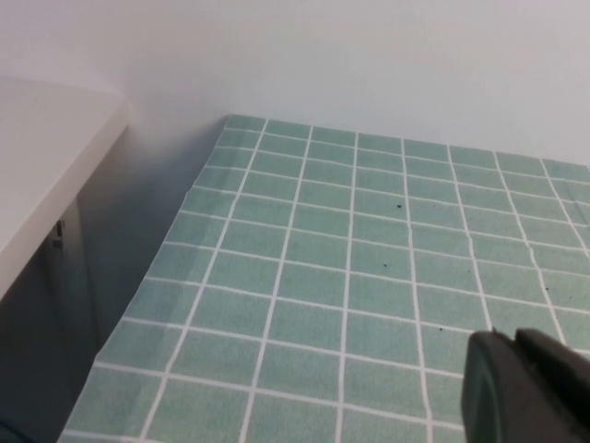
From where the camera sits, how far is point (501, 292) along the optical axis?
37.9cm

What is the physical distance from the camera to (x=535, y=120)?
534mm

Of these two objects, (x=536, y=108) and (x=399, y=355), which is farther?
(x=536, y=108)

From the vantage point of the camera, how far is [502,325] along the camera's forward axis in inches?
13.94

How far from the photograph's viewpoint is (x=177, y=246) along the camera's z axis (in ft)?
1.25

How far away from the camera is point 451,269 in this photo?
39.3cm

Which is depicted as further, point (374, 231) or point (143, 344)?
point (374, 231)

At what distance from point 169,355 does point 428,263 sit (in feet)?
0.63

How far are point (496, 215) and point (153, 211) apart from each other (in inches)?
14.34

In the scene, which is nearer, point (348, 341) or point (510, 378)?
point (510, 378)

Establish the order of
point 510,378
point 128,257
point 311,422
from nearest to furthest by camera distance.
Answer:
1. point 510,378
2. point 311,422
3. point 128,257

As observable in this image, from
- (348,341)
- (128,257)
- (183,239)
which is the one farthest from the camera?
(128,257)

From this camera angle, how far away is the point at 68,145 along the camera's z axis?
475mm

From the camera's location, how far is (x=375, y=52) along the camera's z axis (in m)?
0.50

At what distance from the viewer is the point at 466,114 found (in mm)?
533

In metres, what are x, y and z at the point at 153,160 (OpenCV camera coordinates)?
(-0.145, -0.072, 0.585)

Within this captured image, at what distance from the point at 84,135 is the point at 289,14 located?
209 millimetres

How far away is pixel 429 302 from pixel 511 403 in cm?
28.8

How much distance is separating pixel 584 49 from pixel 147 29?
0.39 metres

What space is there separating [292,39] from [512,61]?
0.20 m

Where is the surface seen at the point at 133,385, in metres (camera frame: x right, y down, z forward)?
(-0.082, 0.081, 0.290)

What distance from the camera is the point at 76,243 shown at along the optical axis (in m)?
0.58

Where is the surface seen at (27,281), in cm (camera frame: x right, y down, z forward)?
(-28.3, 5.6, 60.1)
